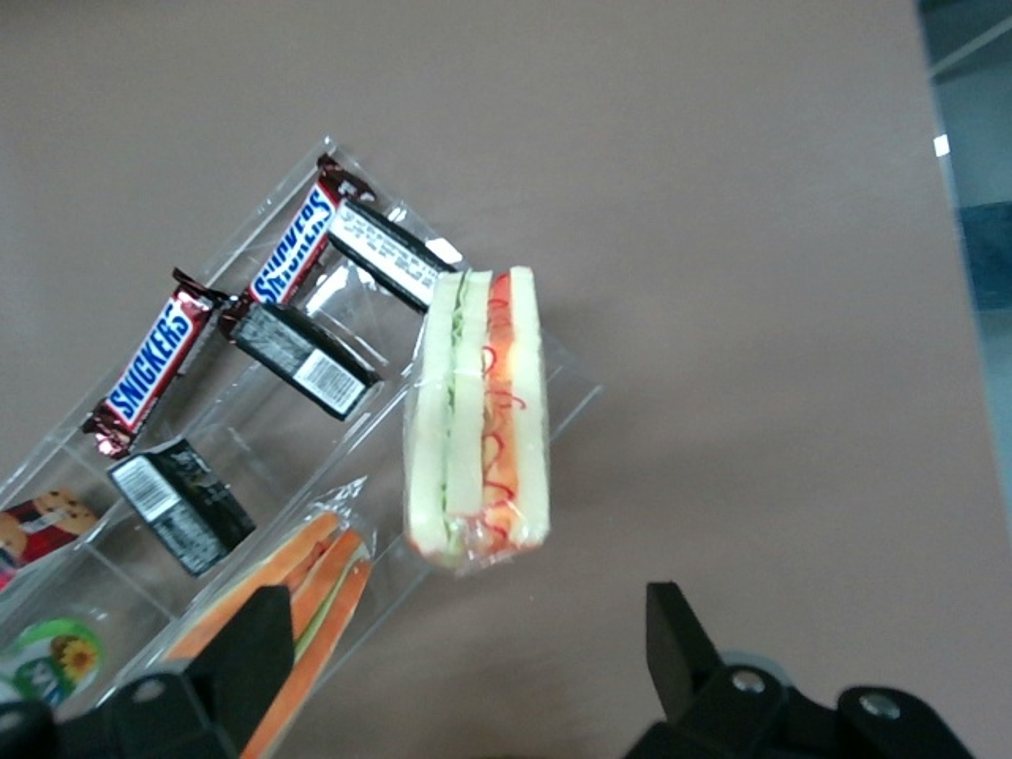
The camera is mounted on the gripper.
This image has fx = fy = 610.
[request] What depth would a depth sensor at the camera report for the object at 479,413 (cm)?
[reply] 24.9
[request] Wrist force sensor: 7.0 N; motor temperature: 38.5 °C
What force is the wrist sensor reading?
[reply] 7.0 N
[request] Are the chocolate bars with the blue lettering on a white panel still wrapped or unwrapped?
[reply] Still wrapped
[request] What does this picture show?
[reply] A clear plastic tray of packaged snacks and sandwiches sits on a plain greyish-brown surface, with black gripper fingers at the bottom of the view.
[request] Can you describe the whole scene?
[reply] A clear divided tray on the left holds two Snickers bars, several dark packets with white labels, a red packet picturing cookies, a round green-topped item and an orange-brown sandwich in clear wrap. A white-bread sandwich with green and red fillings lies over the tray's right edge. The rest of the greyish-brown surface is mostly empty, and two black gripper fingers reach in from the bottom.
[request] Hey, how wide's the object at 479,413 (cm)?
[reply] 5.9
